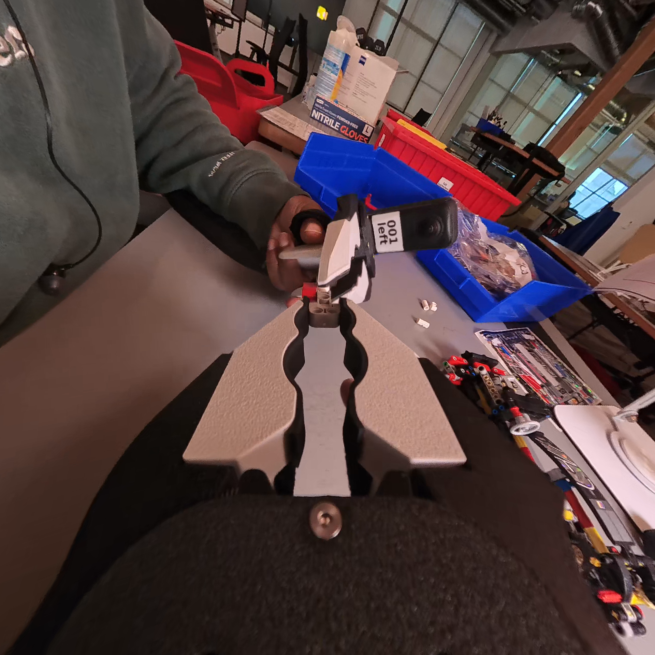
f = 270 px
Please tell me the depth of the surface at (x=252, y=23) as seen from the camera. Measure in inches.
150.5 inches
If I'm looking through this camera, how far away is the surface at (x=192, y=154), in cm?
28.9 centimeters
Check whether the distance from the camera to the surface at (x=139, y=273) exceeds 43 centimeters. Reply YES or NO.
NO
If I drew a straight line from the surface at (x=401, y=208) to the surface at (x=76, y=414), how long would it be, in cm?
29.2 centimeters
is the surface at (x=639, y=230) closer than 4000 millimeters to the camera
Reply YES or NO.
YES
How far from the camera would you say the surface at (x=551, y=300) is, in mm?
487 millimeters
